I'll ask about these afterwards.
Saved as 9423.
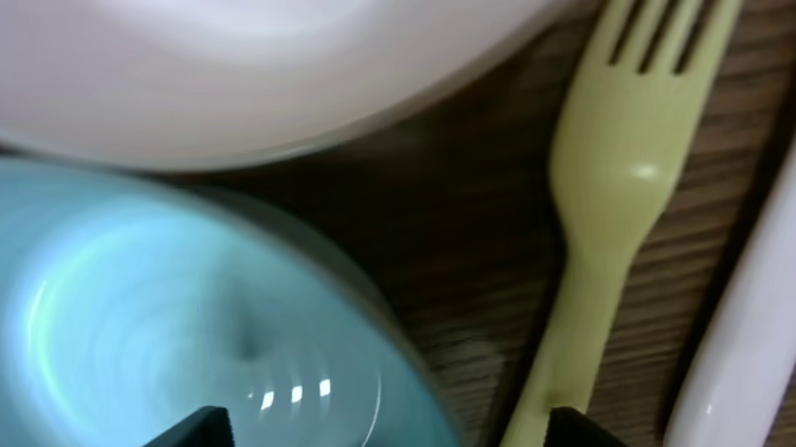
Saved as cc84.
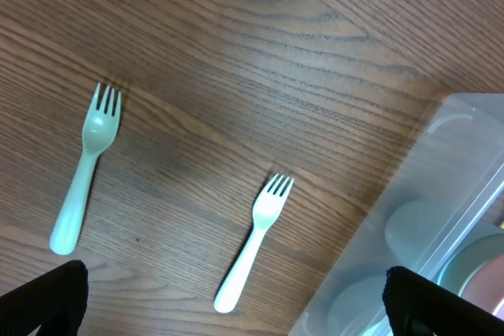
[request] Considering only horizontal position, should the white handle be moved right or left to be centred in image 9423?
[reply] Left.
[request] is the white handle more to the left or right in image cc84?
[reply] Left.
